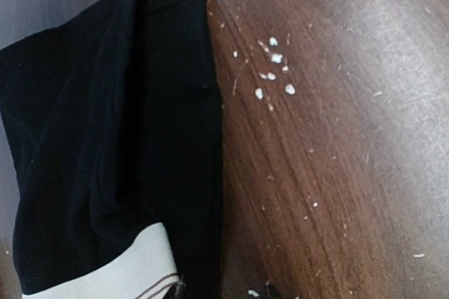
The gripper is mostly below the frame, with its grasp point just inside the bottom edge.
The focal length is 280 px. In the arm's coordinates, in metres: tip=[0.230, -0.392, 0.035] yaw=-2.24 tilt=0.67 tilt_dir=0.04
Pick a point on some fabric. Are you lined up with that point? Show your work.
Fabric: pixel (108, 96)
Going straight down, the gripper lands at: (246, 277)
Offset right in the picture ~ -0.068 m
Offset up in the picture ~ 0.084 m
Picture right, in the arm's axes = (cos(yaw), sin(yaw)) = (cos(-2.24), sin(-2.24)) = (-0.620, -0.784)
Picture up, in the arm's axes = (-sin(yaw), cos(yaw)) = (0.784, -0.620)
Move = offset right * picture right + offset up * picture up = -0.068 * (-0.620, -0.784) + 0.084 * (0.784, -0.620) = (0.108, 0.001) m
Goal = tip + move = (0.230, -0.392) + (0.108, 0.001) = (0.338, -0.391) m
Length of the move = sqrt(0.108**2 + 0.001**2) = 0.108 m
Lined up (within 0.02 m)? 0.108 >= 0.02, so no
